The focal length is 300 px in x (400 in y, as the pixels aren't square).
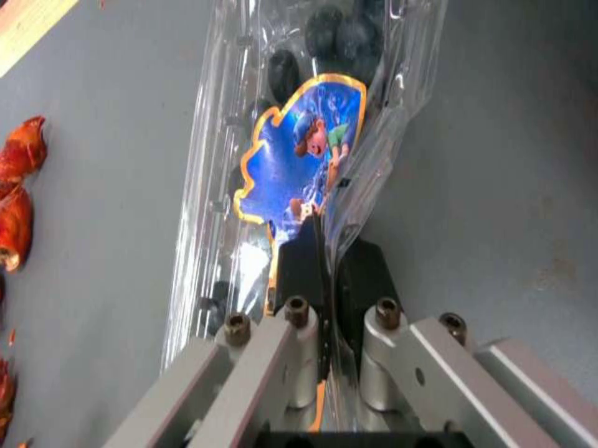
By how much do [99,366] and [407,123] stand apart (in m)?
0.206

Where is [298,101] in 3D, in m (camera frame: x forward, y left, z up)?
(0.135, 0.000, 0.043)

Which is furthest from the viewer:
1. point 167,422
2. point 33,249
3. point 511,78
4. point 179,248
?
point 33,249

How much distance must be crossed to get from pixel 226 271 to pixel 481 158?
0.393 feet

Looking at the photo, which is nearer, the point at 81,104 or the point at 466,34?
the point at 466,34

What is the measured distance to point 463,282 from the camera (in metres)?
0.114

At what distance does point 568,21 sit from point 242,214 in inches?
5.83

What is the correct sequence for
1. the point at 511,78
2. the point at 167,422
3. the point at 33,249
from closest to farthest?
the point at 167,422
the point at 511,78
the point at 33,249

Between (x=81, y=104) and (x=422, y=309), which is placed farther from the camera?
(x=81, y=104)

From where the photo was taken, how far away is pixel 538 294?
10.3cm

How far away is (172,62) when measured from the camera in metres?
0.222

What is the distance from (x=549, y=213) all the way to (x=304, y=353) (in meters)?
0.096

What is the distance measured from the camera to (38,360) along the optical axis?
0.209m

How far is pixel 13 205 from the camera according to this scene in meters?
0.238

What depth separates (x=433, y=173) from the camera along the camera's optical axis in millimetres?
127

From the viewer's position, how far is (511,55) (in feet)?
0.407

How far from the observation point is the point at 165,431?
0.198 ft

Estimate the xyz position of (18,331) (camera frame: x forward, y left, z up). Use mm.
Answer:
(225, 211, -59)

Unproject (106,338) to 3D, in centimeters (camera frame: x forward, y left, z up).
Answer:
(18.8, 12.1, -5.3)

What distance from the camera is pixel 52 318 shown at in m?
0.214

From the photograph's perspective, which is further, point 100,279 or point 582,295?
point 100,279

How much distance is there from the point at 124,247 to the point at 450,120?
200 millimetres

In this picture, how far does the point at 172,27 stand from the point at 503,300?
253 mm
